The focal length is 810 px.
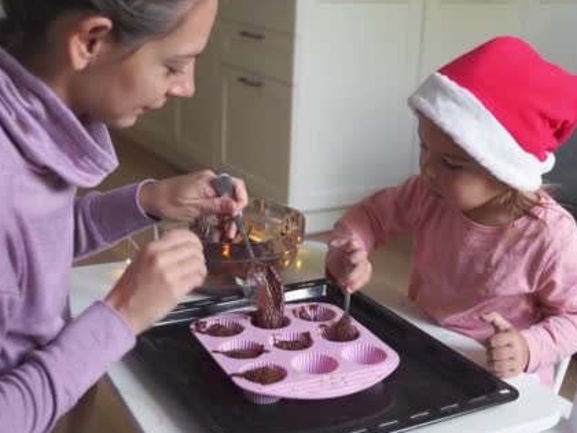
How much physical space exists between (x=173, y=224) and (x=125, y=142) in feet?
10.8

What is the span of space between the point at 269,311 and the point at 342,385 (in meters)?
0.18

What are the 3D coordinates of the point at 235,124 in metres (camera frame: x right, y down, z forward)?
(-0.21, -0.37, 3.27)

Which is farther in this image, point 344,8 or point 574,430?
point 344,8

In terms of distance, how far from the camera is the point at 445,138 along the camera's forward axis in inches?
45.1

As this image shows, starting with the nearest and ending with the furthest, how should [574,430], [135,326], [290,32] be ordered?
[135,326] < [574,430] < [290,32]

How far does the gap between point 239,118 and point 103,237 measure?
2167 millimetres

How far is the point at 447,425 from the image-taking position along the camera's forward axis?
0.82 metres

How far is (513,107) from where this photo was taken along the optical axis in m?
1.09

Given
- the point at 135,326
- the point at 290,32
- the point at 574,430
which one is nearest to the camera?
the point at 135,326

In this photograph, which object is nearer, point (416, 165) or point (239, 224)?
point (239, 224)

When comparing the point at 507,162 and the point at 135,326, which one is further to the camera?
the point at 507,162

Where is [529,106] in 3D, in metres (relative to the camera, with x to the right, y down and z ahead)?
(0.32, -0.15, 1.09)

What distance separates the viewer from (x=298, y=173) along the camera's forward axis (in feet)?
9.71

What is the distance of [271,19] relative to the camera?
290 cm

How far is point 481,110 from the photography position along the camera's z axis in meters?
1.09

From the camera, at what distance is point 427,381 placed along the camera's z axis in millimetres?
903

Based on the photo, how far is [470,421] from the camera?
0.83m

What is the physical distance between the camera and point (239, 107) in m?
3.22

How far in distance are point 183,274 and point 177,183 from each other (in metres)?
0.35

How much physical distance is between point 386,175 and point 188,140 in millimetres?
1011

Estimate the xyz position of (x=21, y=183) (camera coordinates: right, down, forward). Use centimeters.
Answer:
(-25, -3, 76)

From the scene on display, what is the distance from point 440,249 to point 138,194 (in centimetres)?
48
